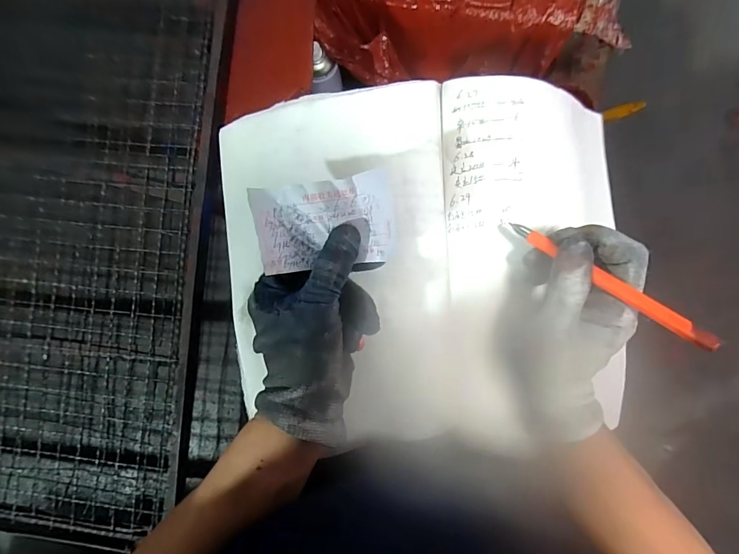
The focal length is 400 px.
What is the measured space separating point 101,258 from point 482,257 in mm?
678

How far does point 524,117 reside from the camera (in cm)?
30.9

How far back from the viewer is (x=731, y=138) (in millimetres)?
720

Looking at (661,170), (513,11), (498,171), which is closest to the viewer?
(498,171)

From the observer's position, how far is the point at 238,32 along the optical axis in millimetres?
643

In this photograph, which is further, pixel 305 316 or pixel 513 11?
pixel 513 11

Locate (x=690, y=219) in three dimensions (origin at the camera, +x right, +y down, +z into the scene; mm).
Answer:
(602, -109, 755)

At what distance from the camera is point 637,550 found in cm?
26.9

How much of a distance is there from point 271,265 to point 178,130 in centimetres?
52.9

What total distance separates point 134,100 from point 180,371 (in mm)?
485

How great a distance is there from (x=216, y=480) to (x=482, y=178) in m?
0.292

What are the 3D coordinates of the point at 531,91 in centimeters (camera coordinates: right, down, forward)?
(12.4, -14.2, 30.8)

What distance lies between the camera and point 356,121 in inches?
12.40

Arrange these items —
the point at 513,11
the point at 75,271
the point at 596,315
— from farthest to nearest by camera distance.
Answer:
the point at 75,271 → the point at 513,11 → the point at 596,315

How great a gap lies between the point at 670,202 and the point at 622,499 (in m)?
0.702

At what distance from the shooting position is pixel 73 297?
0.699m

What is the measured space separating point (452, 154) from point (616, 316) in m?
0.167

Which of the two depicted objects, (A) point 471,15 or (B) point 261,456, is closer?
(B) point 261,456

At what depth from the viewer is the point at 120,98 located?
27.59 inches

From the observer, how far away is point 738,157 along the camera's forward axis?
2.346 feet

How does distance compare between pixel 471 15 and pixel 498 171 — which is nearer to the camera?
pixel 498 171

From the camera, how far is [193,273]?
0.663 meters

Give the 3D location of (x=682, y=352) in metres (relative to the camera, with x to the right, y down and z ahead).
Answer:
(0.577, 0.139, 0.740)
